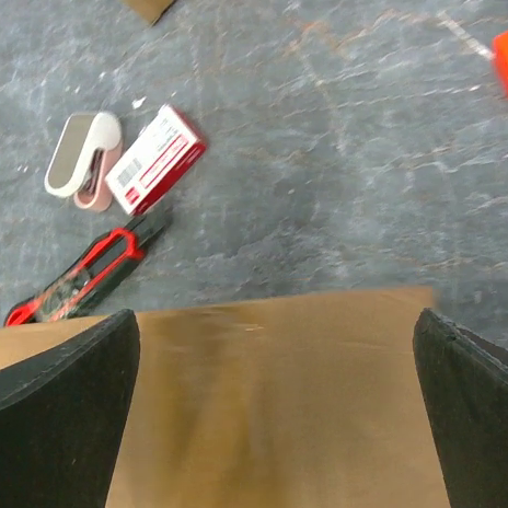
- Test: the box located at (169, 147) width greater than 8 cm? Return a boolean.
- False
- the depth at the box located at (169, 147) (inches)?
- 12.1 in.
